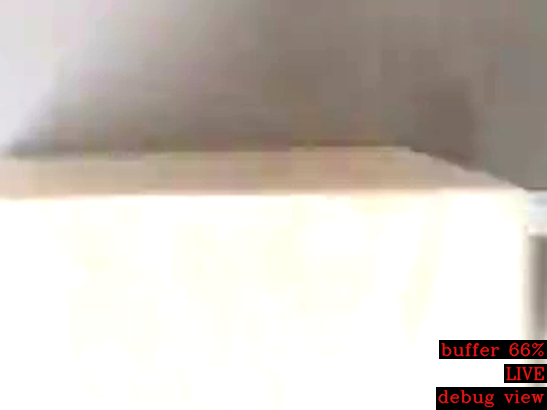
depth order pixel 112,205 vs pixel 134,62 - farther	Pixel 134,62
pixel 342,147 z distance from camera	465 mm
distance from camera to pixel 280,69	459 mm
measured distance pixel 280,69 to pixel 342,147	63 mm
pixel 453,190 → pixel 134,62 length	253 mm
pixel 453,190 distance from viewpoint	270 mm
